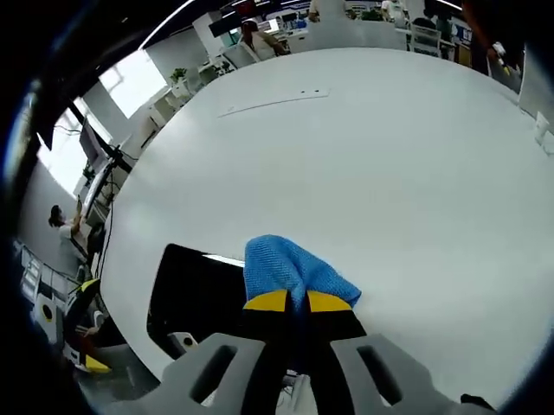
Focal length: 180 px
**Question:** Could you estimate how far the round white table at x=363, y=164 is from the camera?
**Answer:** ~8.2 inches

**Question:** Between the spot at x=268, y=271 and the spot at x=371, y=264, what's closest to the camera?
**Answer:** the spot at x=268, y=271

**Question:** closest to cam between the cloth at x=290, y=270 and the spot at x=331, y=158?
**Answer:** the cloth at x=290, y=270

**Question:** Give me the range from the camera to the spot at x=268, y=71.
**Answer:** ~22.7 inches

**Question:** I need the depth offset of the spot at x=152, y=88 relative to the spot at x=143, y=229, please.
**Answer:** ~99.2 inches

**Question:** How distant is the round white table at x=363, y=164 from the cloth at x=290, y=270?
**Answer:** ~6.6 inches

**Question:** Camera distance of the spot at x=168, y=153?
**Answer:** ~17.0 inches

